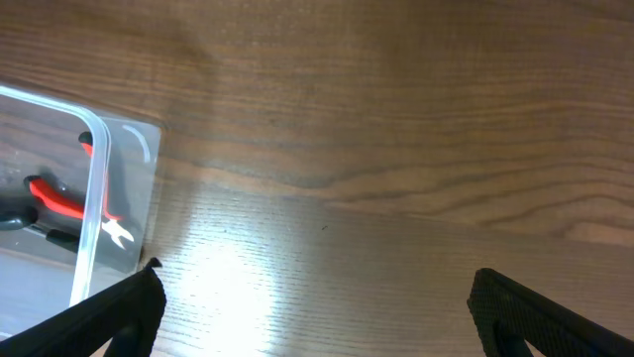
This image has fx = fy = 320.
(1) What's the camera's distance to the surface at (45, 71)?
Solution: 0.291 metres
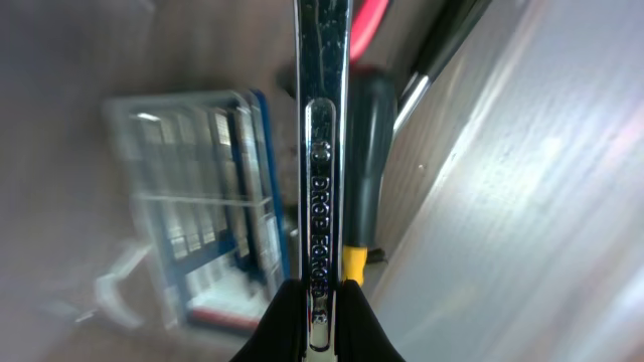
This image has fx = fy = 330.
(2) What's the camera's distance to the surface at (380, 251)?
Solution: 0.175 metres
